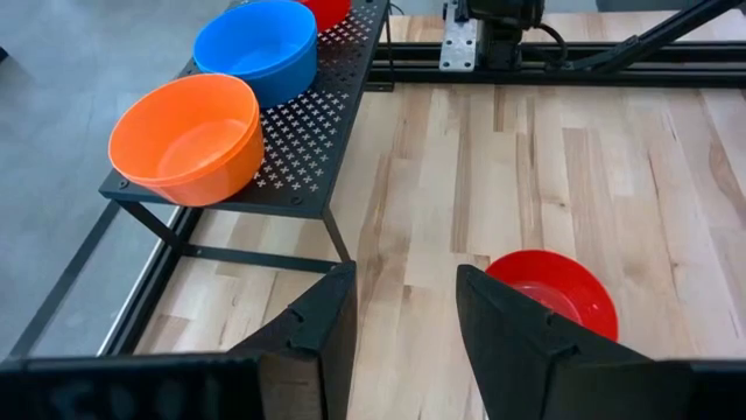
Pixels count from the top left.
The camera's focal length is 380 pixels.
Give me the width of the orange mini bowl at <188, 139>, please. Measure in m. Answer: 0.115
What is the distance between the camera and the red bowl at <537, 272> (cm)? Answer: 36.7
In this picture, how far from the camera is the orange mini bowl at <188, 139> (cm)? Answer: 34.4
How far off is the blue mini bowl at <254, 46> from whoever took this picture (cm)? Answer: 40.3
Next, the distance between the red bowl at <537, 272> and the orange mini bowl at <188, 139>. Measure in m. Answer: 0.354
